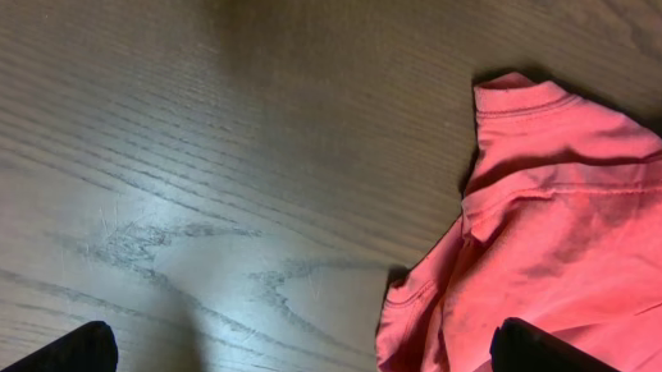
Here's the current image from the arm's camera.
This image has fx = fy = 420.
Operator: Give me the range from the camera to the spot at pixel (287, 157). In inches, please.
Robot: Its depth is about 9.8 inches.
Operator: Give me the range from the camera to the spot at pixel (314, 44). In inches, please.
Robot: Its depth is about 9.2 inches.
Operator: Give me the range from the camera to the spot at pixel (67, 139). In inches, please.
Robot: Its depth is about 8.6 inches.
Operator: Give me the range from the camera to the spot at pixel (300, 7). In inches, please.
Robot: Its depth is about 8.9 inches.
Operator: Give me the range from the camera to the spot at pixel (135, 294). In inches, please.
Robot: Its depth is about 10.0 inches.
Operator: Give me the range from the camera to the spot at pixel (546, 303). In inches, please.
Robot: Its depth is about 10.2 inches.
